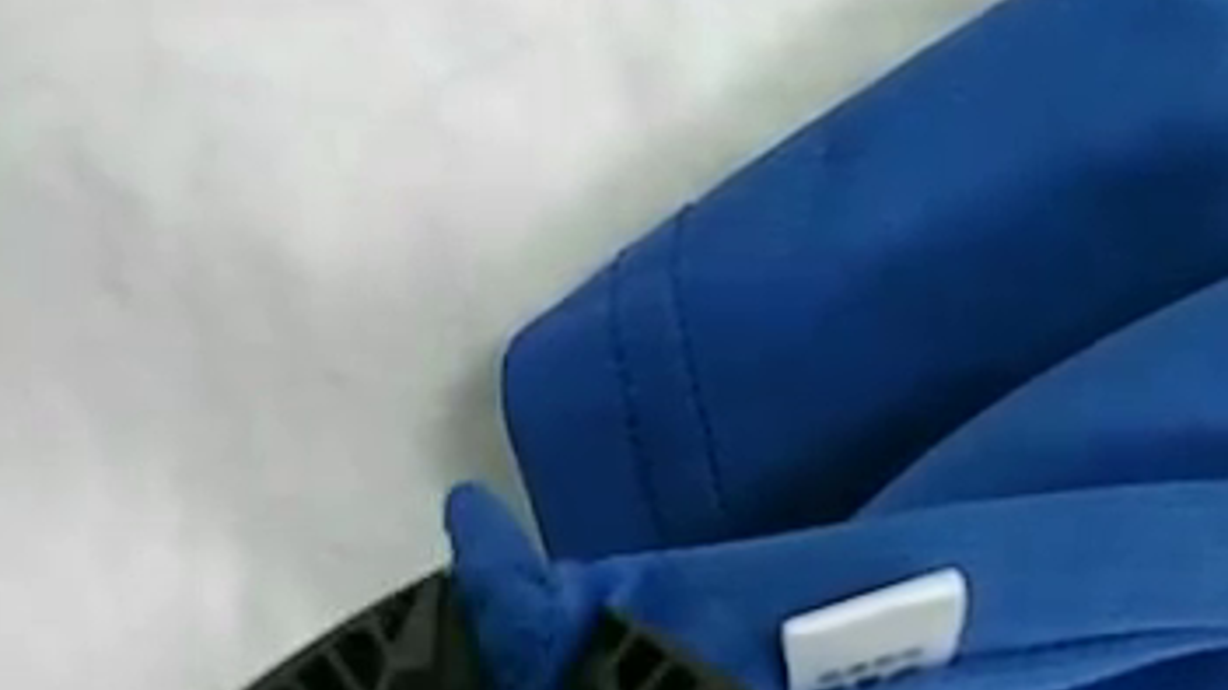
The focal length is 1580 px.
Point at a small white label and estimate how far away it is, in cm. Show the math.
Location: (869, 632)
Endpoints: (786, 658), (968, 609)
Size in pixels = √((968 - 786)² + (658 - 609)²) = 188 px
True size ≈ 1.7 cm
Depth = focal length · true size / size in pixels = 1580 · 1.7 / 188 = 14.3 cm
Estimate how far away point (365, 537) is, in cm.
18.3
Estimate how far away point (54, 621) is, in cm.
18.8
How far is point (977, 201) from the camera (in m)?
0.16
